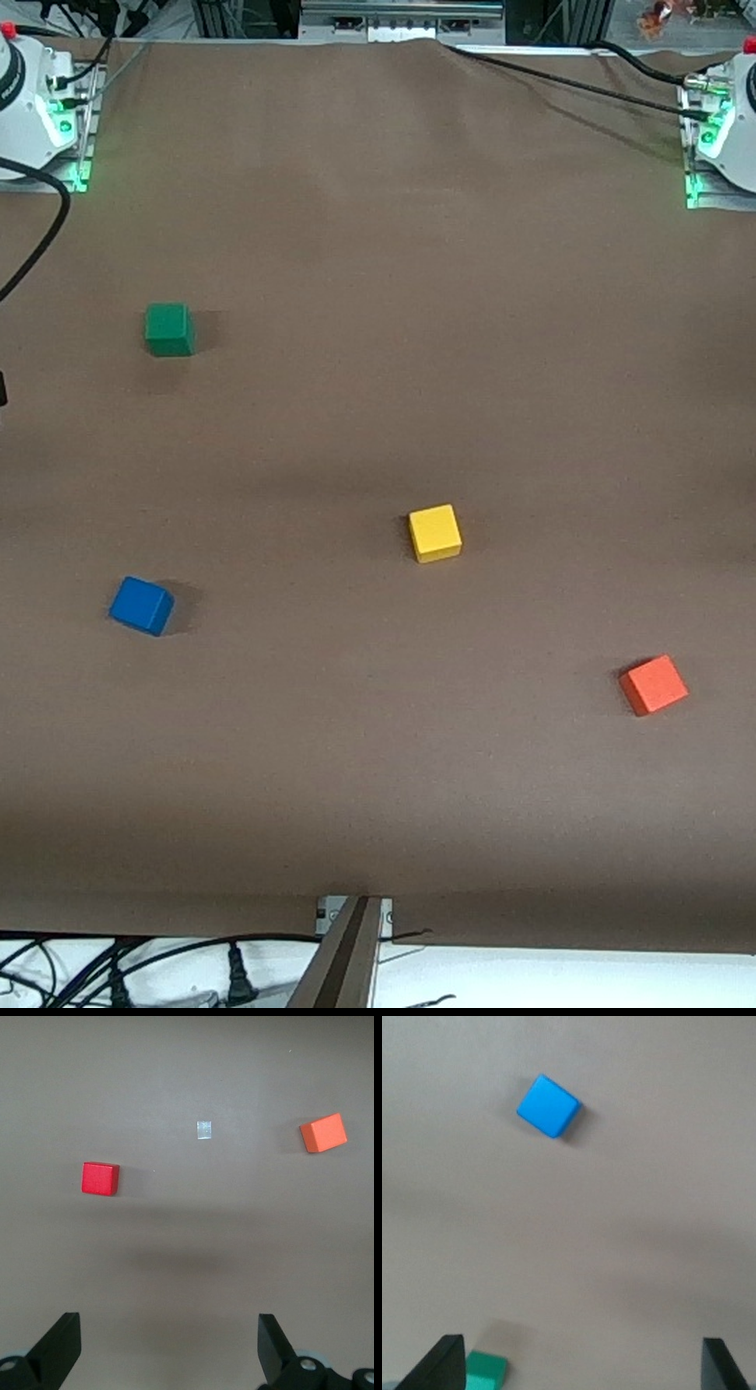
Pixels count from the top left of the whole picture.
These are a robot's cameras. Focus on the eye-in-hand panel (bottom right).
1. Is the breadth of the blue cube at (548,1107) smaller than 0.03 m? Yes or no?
no
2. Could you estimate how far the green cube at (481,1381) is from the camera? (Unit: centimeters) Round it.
49
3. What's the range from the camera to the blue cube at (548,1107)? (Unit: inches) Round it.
17
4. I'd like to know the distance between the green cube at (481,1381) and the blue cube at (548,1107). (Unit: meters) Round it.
0.34
